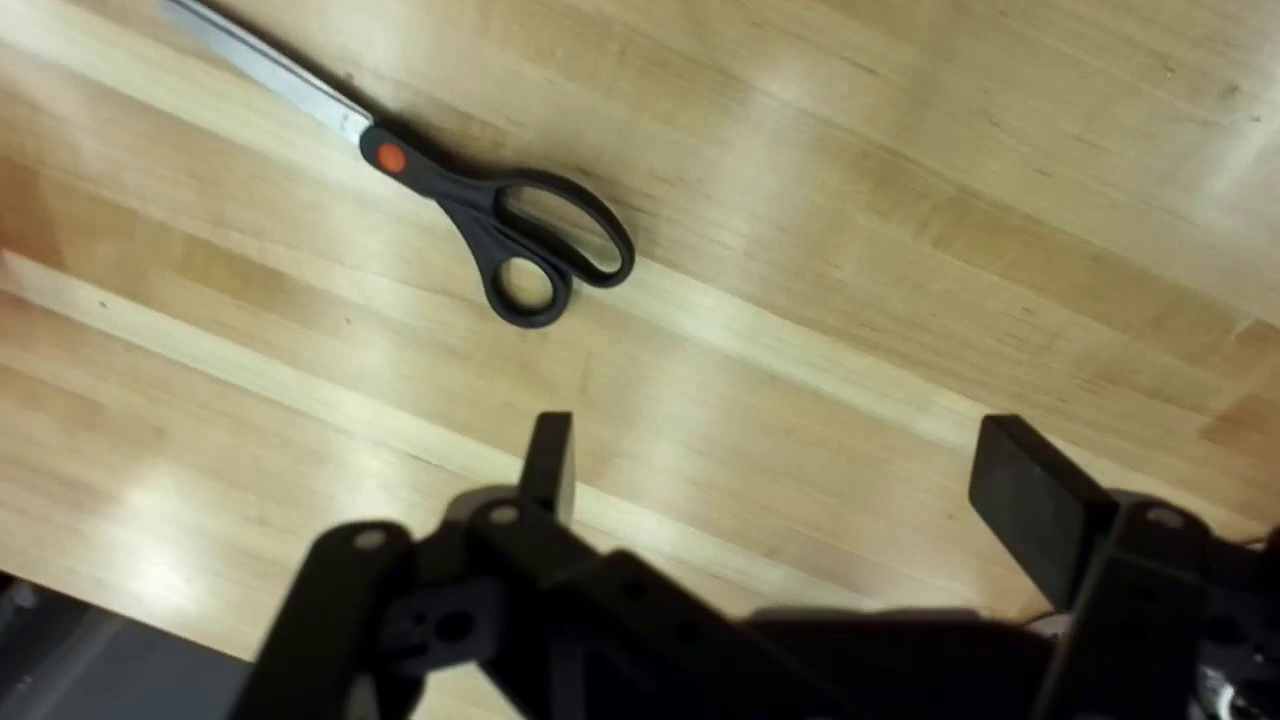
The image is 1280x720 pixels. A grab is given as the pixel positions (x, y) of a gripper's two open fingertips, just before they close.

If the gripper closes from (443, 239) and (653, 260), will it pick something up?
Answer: Yes

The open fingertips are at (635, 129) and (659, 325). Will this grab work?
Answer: No

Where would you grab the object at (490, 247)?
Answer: [[462, 289], [610, 170]]

